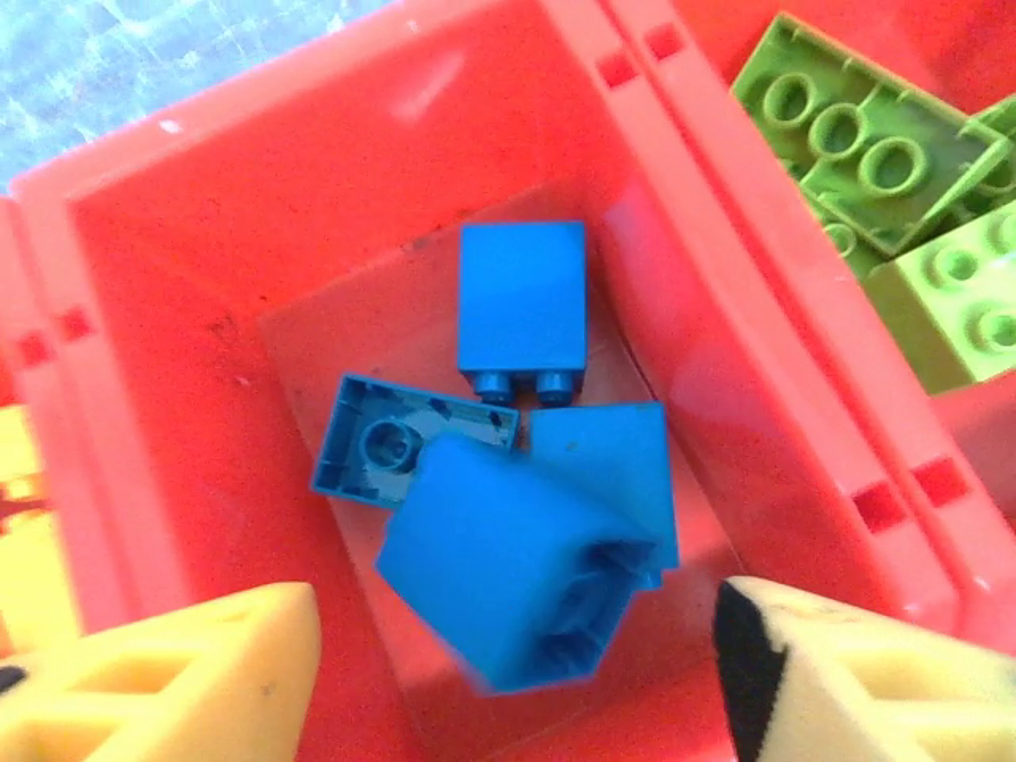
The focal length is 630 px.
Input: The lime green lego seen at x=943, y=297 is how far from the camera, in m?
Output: 0.133 metres
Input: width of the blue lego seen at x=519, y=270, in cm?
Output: 3.1 centimetres
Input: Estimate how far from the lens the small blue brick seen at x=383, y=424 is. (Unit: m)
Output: 0.160 metres
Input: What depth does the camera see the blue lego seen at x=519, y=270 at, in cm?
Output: 15.4 centimetres
